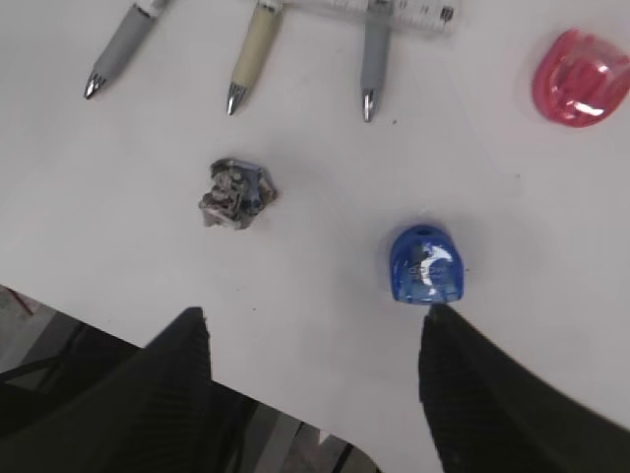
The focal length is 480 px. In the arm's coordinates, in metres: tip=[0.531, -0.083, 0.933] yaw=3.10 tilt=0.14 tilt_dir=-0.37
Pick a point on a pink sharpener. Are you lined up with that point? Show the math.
Pink sharpener: at (581, 86)
Where the gripper would land: (342, 165)
Error right in the image ≈ 0.105 m
Error up in the image ≈ 0.043 m
Image right, in the arm's axes = (cos(yaw), sin(yaw)) = (cos(3.10), sin(3.10)) = (-0.999, 0.042)
Image up, in the arm's axes = (-sin(yaw), cos(yaw)) = (-0.042, -0.999)
Move = error right · image right + error up · image up = 0.105 · (-0.999, 0.042) + 0.043 · (-0.042, -0.999) = (-0.107, -0.039) m
New position = tip + move = (0.531, -0.083) + (-0.107, -0.039) = (0.424, -0.122) m
Length of the move = √((-0.107)² + (-0.039)²) = 0.114 m
Lined up (within 0.02 m)? 0.114 ≥ 0.02, so no
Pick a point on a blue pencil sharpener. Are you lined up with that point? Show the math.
Blue pencil sharpener: at (425, 263)
Where the gripper would land: (342, 165)
Error right in the image ≈ 0.045 m
Error up in the image ≈ -0.044 m
Image right, in the arm's axes = (cos(yaw), sin(yaw)) = (cos(3.10), sin(3.10)) = (-0.999, 0.042)
Image up, in the arm's axes = (-sin(yaw), cos(yaw)) = (-0.042, -0.999)
Move = error right · image right + error up · image up = 0.045 · (-0.999, 0.042) + (-0.044) · (-0.042, -0.999) = (-0.043, 0.046) m
New position = tip + move = (0.531, -0.083) + (-0.043, 0.046) = (0.488, -0.037) m
Length of the move = √((-0.043)² + 0.046²) = 0.063 m
Lined up (within 0.02 m)? 0.063 ≥ 0.02, so no
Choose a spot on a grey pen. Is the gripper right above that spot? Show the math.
Grey pen: at (143, 14)
Where the gripper would land: (342, 165)
Error right in the image ≈ -0.098 m
Error up in the image ≈ 0.071 m
Image right, in the arm's axes = (cos(yaw), sin(yaw)) = (cos(3.10), sin(3.10)) = (-0.999, 0.042)
Image up, in the arm's axes = (-sin(yaw), cos(yaw)) = (-0.042, -0.999)
Move = error right · image right + error up · image up = -0.098 · (-0.999, 0.042) + 0.071 · (-0.042, -0.999) = (0.095, -0.075) m
New position = tip + move = (0.531, -0.083) + (0.095, -0.075) = (0.626, -0.158) m
Length of the move = √(0.095² + (-0.075)²) = 0.121 m
Lined up (within 0.02 m)? 0.121 ≥ 0.02, so no
